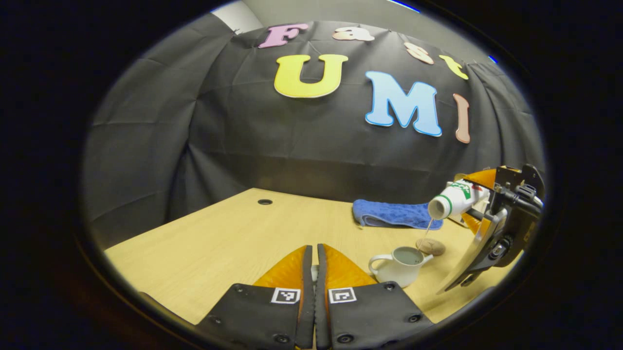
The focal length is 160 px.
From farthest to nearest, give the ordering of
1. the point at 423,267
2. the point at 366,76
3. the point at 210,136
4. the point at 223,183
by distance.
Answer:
the point at 223,183 > the point at 210,136 > the point at 366,76 > the point at 423,267

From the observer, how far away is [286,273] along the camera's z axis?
0.276ft

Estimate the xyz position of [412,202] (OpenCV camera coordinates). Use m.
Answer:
(0.468, 0.137, 0.594)

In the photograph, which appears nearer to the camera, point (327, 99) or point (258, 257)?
point (258, 257)

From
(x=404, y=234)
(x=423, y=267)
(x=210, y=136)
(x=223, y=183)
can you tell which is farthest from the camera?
(x=223, y=183)

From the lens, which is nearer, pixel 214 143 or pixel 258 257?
pixel 258 257

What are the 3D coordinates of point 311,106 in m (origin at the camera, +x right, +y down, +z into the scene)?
(-0.002, -0.345, 0.599)

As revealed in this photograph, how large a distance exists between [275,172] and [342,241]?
1.497ft

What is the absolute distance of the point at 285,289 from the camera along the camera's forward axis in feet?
0.202

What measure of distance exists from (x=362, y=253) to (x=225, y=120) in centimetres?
78.9

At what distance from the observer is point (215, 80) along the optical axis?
547 mm

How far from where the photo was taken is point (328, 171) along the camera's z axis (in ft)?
2.086

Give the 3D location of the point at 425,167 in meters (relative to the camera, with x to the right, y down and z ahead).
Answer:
(0.508, -0.048, 0.553)

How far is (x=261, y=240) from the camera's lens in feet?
0.992

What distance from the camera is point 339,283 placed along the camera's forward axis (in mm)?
72

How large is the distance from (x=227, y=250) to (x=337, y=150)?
544 mm

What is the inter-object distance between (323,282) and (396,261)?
0.534 ft

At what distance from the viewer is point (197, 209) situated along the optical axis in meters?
0.685

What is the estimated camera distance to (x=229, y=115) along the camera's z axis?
23.69 inches

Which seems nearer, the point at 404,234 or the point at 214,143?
the point at 404,234

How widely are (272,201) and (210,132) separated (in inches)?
19.81

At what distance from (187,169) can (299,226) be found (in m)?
0.699

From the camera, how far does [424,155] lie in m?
0.546
